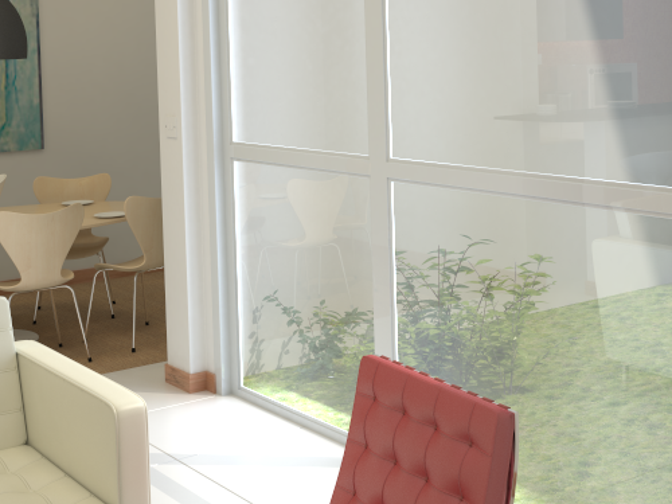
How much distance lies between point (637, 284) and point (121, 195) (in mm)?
6041

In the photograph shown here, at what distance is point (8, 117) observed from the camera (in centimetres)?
864

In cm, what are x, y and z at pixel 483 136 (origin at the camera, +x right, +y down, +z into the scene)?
(54, -42, 433)

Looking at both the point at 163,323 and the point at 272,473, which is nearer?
the point at 272,473

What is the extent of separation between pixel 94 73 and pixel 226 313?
356 centimetres

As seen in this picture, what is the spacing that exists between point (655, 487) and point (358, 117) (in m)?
1.94

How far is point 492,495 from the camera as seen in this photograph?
309 cm

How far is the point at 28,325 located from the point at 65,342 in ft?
1.86

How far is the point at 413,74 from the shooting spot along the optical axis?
4.63 m

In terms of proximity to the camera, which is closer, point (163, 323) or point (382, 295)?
point (382, 295)

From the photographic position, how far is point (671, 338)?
12.2 feet

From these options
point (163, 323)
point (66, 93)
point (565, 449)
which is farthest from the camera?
point (66, 93)

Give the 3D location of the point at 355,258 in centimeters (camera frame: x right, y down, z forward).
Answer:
(8, 3, 512)

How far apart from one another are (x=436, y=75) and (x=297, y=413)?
1905 millimetres

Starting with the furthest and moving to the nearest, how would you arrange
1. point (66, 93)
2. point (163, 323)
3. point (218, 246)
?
point (66, 93)
point (163, 323)
point (218, 246)

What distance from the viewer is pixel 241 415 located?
5.82 meters

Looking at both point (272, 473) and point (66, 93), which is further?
point (66, 93)

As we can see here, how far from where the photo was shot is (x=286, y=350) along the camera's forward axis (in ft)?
18.7

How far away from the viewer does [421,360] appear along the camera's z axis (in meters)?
4.83

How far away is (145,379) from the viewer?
6489mm

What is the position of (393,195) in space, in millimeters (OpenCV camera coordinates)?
(232, -229, 4841)

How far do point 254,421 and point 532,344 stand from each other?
6.11 ft

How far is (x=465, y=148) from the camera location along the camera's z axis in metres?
4.42
